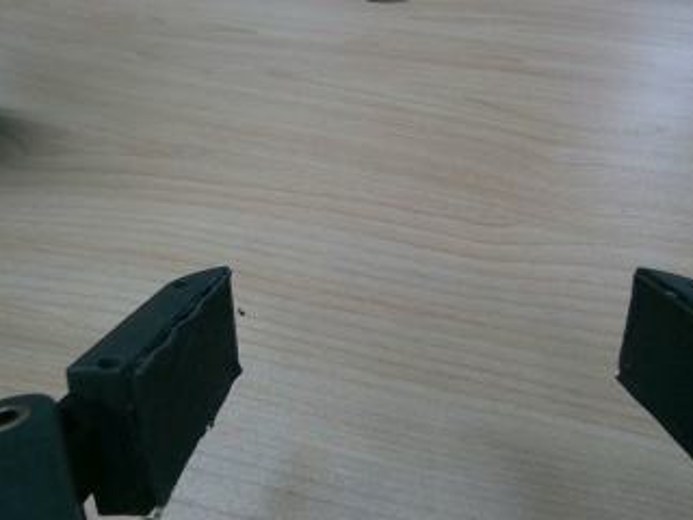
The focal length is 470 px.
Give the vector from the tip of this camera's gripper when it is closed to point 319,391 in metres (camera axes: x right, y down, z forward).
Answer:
(-0.026, 0.028, 0.019)

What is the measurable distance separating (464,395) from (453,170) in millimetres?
106

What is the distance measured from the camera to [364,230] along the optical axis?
17.5cm

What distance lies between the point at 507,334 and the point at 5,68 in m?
0.316

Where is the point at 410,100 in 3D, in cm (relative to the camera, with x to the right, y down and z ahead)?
(3.4, -8.3, 24.3)

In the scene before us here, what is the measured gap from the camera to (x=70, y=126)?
9.36 inches

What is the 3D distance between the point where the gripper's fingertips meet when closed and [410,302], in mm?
39

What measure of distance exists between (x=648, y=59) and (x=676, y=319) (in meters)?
0.268

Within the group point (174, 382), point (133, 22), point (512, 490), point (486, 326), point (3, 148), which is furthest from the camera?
point (133, 22)

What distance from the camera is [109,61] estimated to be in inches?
11.38

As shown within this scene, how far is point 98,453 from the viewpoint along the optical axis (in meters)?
0.065

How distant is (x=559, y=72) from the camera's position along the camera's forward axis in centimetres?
26.0

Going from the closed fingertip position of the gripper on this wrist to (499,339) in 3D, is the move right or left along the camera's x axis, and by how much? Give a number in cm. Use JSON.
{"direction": "right", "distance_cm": 2.8}

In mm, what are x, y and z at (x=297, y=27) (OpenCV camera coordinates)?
(-32, -157, 319)

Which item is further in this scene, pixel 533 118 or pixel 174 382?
pixel 533 118

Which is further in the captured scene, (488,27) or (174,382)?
(488,27)

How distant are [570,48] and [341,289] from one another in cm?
23.8

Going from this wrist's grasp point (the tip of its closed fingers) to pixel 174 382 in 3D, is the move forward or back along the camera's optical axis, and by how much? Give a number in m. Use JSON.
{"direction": "back", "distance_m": 0.039}

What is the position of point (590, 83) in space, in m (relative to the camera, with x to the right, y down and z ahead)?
(0.136, -0.099, 0.251)

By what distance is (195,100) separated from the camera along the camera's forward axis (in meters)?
0.251

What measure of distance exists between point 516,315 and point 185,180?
14.2cm

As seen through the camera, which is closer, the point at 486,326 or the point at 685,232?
the point at 486,326

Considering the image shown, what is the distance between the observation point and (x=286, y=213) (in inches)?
7.23

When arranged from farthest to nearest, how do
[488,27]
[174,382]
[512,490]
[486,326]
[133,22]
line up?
[133,22] > [488,27] > [486,326] > [512,490] > [174,382]

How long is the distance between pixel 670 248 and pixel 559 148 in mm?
69

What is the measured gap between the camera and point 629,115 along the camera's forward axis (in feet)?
0.739

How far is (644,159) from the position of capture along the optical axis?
19.9 cm
